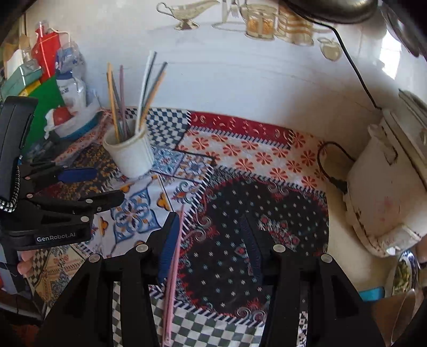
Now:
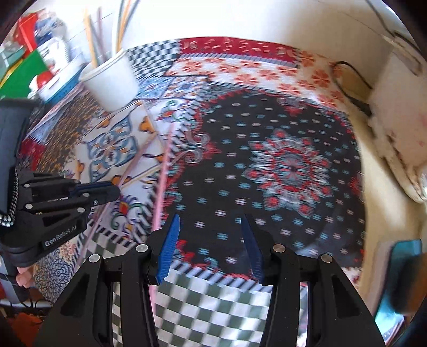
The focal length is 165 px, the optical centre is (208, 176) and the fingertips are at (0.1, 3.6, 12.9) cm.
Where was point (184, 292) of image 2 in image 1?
[191, 323]
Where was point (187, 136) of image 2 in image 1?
[195, 218]
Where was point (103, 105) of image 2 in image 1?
[121, 169]
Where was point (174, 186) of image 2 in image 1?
[185, 255]
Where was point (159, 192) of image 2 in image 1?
[175, 259]
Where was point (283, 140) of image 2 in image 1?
[266, 224]
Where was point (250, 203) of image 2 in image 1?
[238, 271]
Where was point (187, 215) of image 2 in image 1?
[195, 276]
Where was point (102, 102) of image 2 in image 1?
[120, 167]
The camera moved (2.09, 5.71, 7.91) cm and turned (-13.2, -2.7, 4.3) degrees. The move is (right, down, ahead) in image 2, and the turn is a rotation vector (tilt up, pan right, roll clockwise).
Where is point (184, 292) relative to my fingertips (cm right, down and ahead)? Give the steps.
In image 1: (191, 323)
Lens distortion: too large to triangulate
Estimated depth ~ 12.7 cm
Right of the camera ~ -2.3 cm
Down from the camera ~ 11.0 cm
Offset = (right, down, depth) - fingertips = (-2.3, 11.0, 12.7) - (0.1, 3.6, 12.9) = (-2.4, 7.4, -0.2) cm
Between the fingers? no
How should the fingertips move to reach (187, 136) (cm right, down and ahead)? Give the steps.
In image 1: (195, 218)
Lens distortion: small
Without the rotation = (195, 218) rotated by (13.2, 2.7, -4.3) degrees = (205, 180)
Disparity in y = 180 - 136 = 44 px
Pixels from centre = 180 - 176 = 4 px
Depth = (focal length * move down - pixels from centre * move ahead) / disparity = (165 * 5.71 - 4 * 7.91) / 44 = (942.15 - 31.64) / 44 = 910.51 / 44 = 20.7 cm
Right of the camera ~ -2.8 cm
Down from the camera ~ -5.2 cm
Offset = (right, down, depth) - fingertips = (-2.8, -5.2, 20.7) - (0.1, 3.6, 12.9) = (-2.9, -8.8, 7.8) cm
Between the fingers? no
